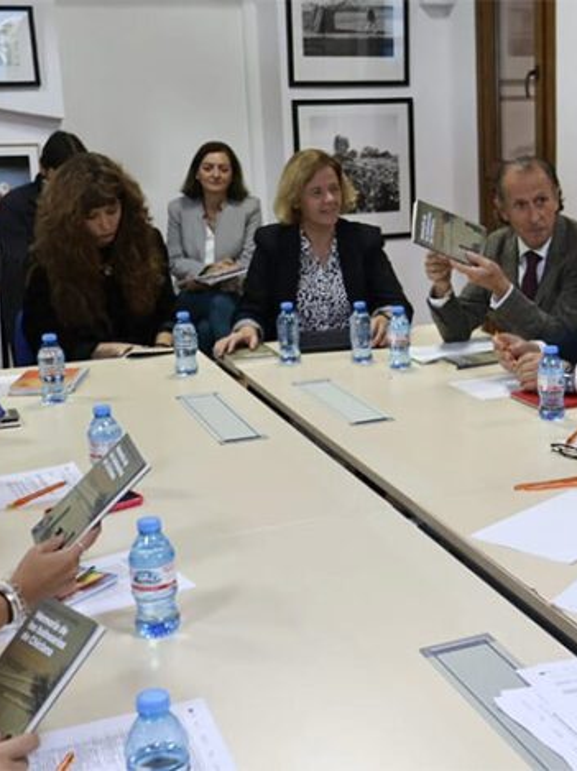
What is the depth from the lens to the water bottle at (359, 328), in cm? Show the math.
Opposite edges: (359, 301), (361, 364)
Real size parallel to the image plane: about 21.2 cm
Size in the image = sqrt((361 - 359)^2 + (364 - 301)^2) = 63 px
Focal length: about 1040 px
Depth = focal length * real size / size in the image = 1040 * 21.2 / 63 = 350.0 cm
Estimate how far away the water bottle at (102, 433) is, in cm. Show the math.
Opposite edges: (97, 404), (102, 458)
Real size parallel to the image plane: about 12.7 cm
Size in the image = sqrt((102 - 97)^2 + (458 - 404)^2) = 54 px
Depth = focal length * real size / size in the image = 1040 * 12.7 / 54 = 244.6 cm
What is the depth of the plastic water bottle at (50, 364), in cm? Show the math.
Opposite edges: (48, 333), (54, 404)
Real size parallel to the image plane: about 21.5 cm
Size in the image = sqrt((54 - 48)^2 + (404 - 333)^2) = 71 px
Depth = focal length * real size / size in the image = 1040 * 21.5 / 71 = 314.9 cm
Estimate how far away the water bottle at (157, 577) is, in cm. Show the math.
Opposite edges: (147, 516), (160, 638)
Real size parallel to the image plane: about 18.5 cm
Size in the image = sqrt((160 - 147)^2 + (638 - 516)^2) = 123 px
Depth = focal length * real size / size in the image = 1040 * 18.5 / 123 = 156.4 cm
